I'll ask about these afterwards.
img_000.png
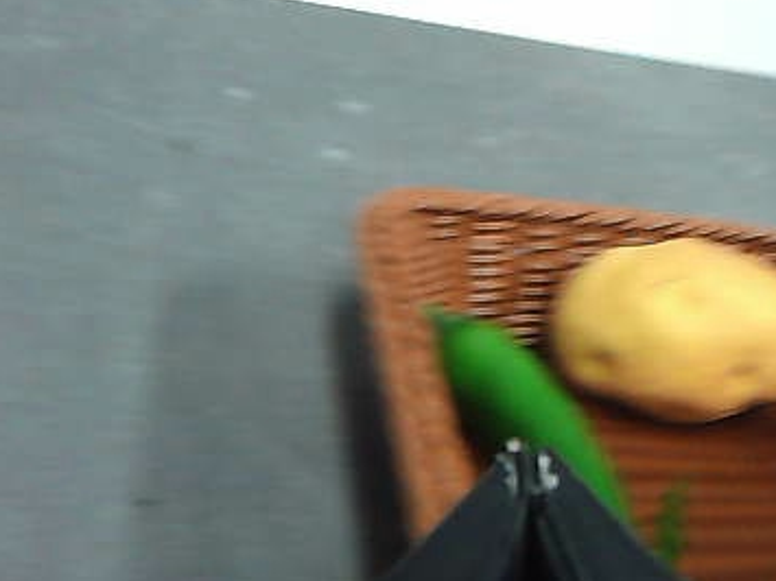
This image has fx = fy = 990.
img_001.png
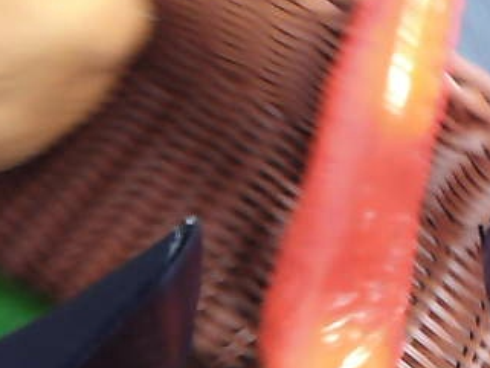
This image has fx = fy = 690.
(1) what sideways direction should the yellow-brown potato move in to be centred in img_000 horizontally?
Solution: left
